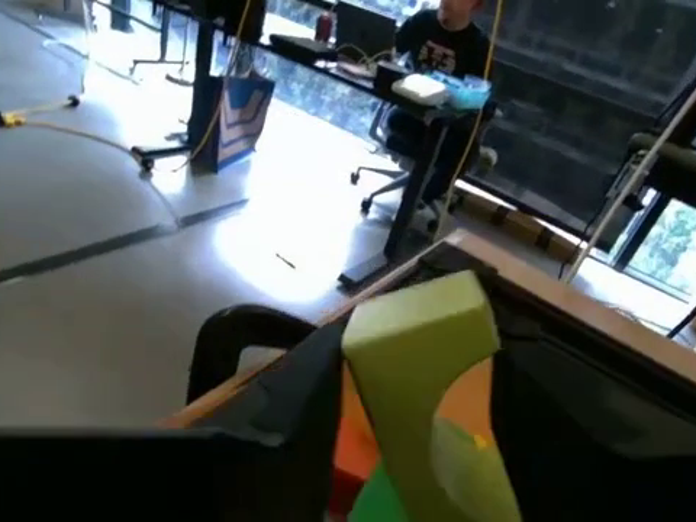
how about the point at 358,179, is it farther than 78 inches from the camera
Yes.
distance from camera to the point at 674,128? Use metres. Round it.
Its depth is about 0.57 metres.
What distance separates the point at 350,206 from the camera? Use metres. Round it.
Maybe 2.59 metres.
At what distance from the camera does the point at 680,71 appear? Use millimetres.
Roughly 2444 millimetres.
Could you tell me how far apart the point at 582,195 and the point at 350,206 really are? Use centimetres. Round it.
It's about 147 centimetres.
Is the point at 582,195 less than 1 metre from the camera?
No.
